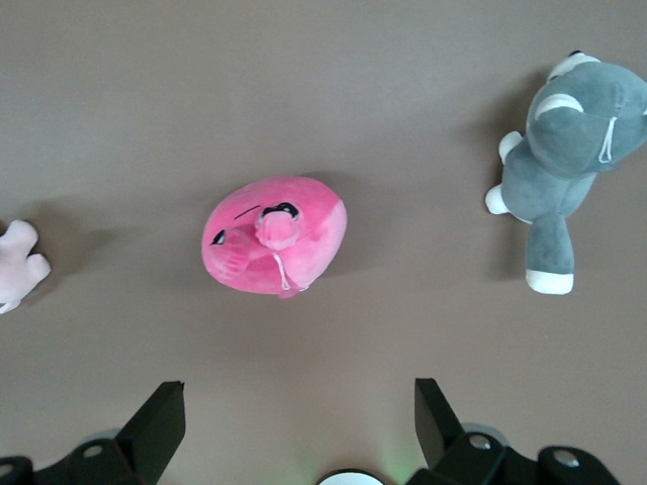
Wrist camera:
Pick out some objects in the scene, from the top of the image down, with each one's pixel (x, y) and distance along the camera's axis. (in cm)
1. blue-gray plush toy: [589, 113], 37.7 cm
2. pink plush toy: [278, 235], 38.4 cm
3. white plush toy: [20, 272], 56.4 cm

